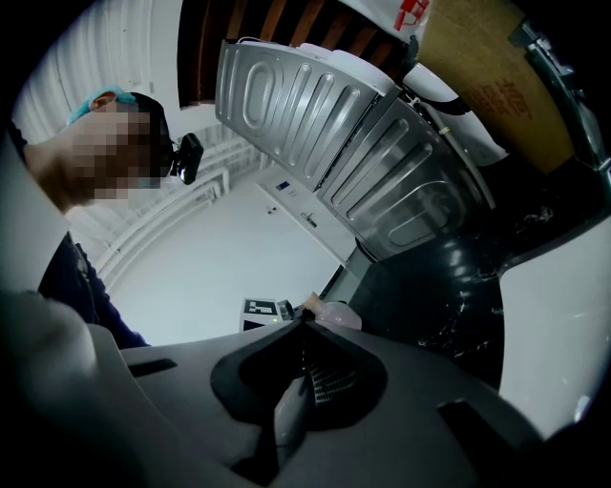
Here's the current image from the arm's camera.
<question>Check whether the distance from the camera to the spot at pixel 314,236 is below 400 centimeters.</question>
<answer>Yes</answer>
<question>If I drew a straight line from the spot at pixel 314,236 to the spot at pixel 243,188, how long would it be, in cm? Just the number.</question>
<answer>144.2</answer>
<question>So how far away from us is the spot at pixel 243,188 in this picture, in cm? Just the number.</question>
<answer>219.4</answer>
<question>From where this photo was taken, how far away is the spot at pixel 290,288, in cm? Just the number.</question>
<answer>193.9</answer>
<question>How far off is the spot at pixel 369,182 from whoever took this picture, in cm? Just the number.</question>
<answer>46.6</answer>
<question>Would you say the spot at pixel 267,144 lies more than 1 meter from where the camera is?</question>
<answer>No</answer>
